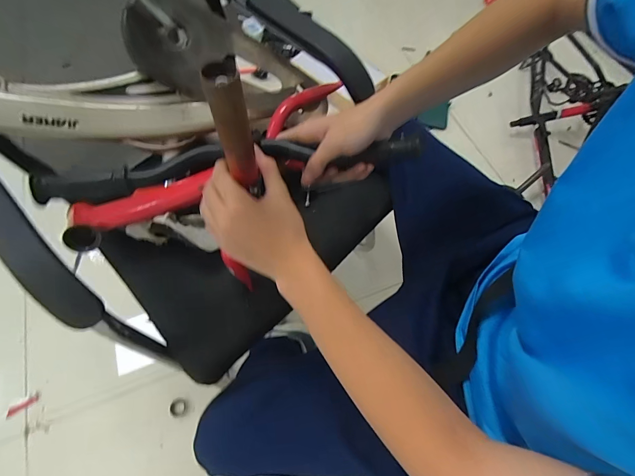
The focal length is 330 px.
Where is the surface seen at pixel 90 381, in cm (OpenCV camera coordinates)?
(-61.2, 38.6, 90.0)

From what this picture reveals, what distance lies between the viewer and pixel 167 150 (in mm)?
559

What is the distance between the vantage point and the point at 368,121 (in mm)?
374

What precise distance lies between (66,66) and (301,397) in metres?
0.63

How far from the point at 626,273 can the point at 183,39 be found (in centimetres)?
61.9

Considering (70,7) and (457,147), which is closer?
(70,7)

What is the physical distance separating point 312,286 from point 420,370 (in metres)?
0.13

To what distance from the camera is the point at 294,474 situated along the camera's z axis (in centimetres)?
40.8

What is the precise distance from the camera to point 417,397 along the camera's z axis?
0.940 feet

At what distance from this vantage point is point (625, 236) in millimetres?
243

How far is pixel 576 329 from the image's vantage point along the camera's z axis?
25.1 cm

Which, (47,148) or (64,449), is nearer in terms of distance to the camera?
(47,148)

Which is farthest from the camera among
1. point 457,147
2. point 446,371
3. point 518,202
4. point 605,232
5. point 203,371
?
point 457,147

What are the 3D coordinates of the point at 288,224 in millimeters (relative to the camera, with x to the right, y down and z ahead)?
(-29, -13, 335)

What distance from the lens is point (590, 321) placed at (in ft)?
0.79

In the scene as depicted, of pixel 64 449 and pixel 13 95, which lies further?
pixel 64 449

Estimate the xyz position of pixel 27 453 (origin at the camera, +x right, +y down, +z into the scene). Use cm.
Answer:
(-75.2, 56.1, 86.5)

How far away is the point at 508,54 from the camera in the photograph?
37.7cm

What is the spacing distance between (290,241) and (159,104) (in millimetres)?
368

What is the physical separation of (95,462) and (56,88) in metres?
0.90

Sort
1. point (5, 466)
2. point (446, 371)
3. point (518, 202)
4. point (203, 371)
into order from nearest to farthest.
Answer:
point (446, 371) → point (203, 371) → point (518, 202) → point (5, 466)

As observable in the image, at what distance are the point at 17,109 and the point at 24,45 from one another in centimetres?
10.8

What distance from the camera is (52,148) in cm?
52.5
